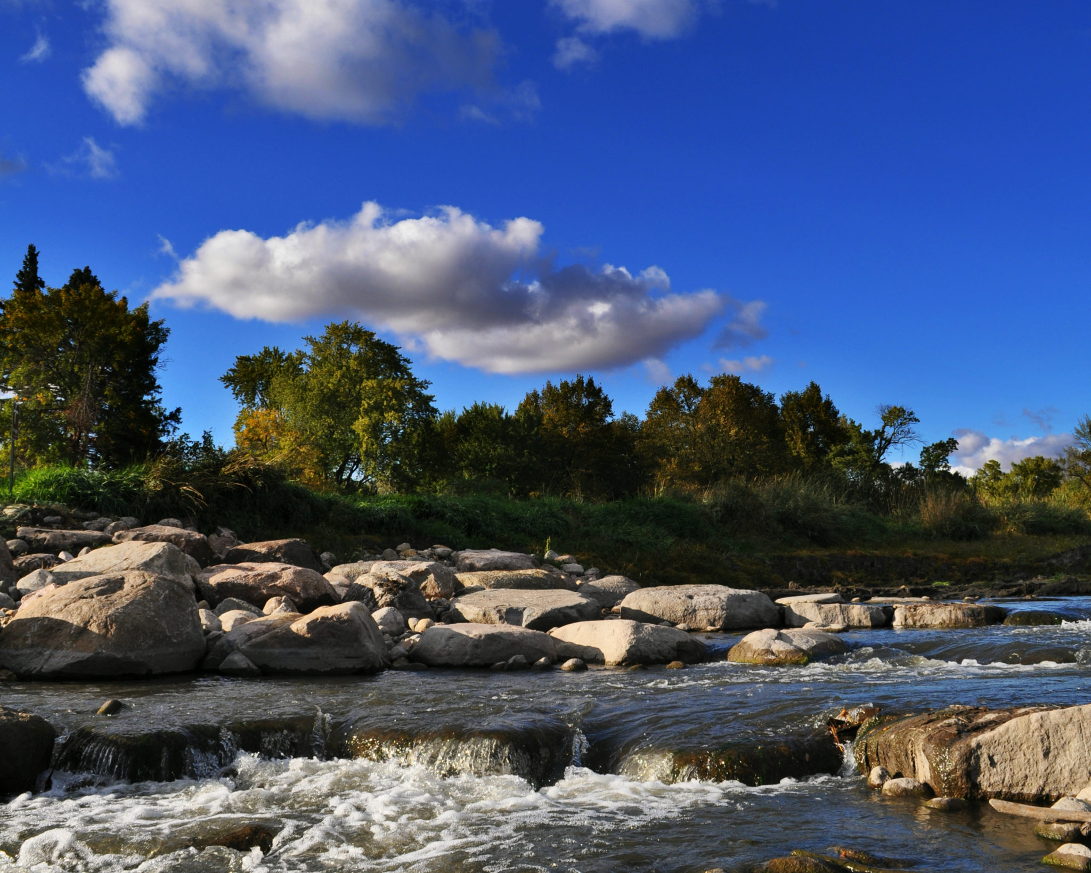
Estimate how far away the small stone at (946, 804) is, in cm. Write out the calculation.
Opposite edges: (923, 804), (968, 804)
Actual span ≈ 24.3 cm
Apparent span = 968 − 923 = 45 px
Focal length ≈ 840 px
Depth = focal length × actual span / apparent span = 840 × 24.3 / 45 = 453.6 cm
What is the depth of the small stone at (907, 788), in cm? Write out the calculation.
Opposite edges: (881, 789), (931, 790)
Actual span ≈ 29.1 cm
Apparent span = √((931 − 881)² + (790 − 789)²) = 50 px
Depth = focal length × actual span / apparent span = 840 × 29.1 / 50 = 488.9 cm
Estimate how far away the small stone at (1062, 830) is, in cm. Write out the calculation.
Opposite edges: (1035, 832), (1083, 832)
Actual span ≈ 22.8 cm
Apparent span = 1083 − 1035 = 48 px
Depth = focal length × actual span / apparent span = 840 × 22.8 / 48 = 399.0 cm
